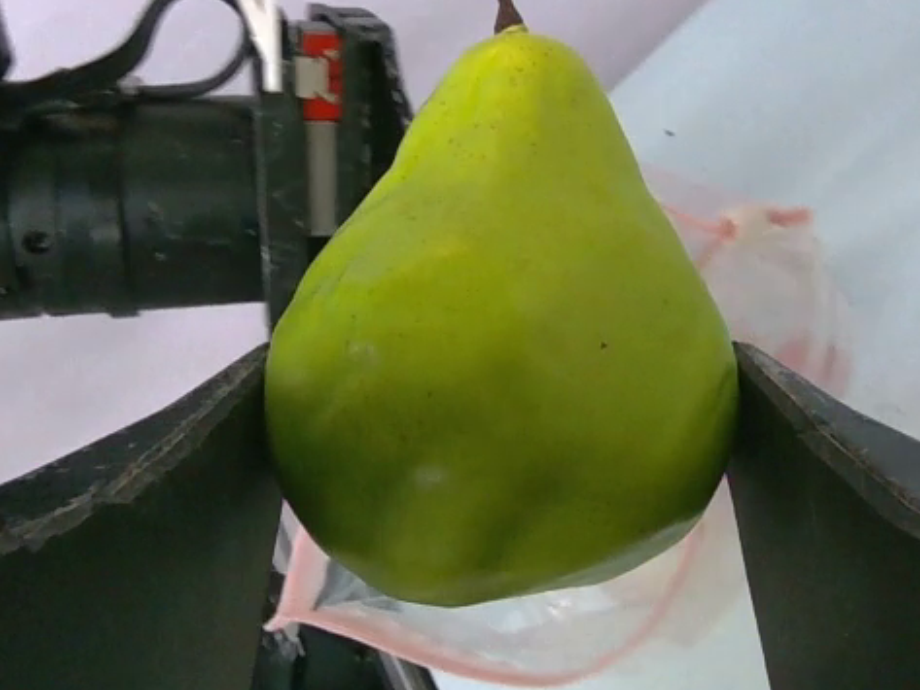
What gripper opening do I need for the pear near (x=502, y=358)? Roughly 6.3 cm.
